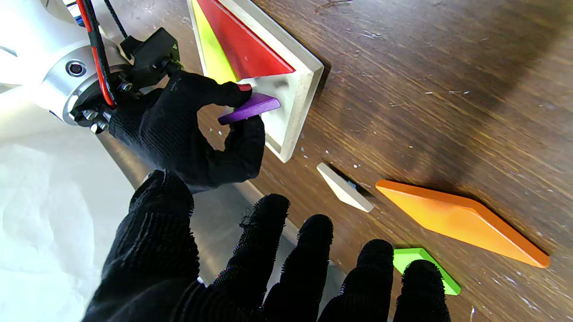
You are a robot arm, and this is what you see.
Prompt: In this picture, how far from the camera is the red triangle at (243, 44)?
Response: 0.208 m

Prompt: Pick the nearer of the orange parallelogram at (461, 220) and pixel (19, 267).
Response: The orange parallelogram at (461, 220)

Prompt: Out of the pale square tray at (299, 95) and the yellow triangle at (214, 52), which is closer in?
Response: The pale square tray

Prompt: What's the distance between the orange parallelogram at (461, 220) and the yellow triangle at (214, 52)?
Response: 0.268 m

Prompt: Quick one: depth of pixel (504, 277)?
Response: 0.167 m

